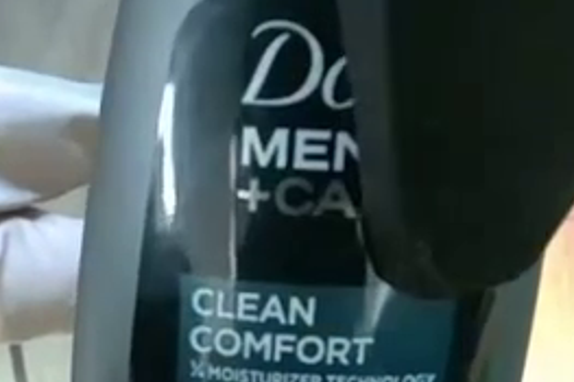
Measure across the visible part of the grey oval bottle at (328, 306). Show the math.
True span ≈ 4.1 cm
Edges: (82, 286), (528, 323)
Apparent span = √((528 - 82)² + (323 - 286)²) = 448 px
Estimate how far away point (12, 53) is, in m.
1.943
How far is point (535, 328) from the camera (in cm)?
30.7
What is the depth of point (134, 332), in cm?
6.1
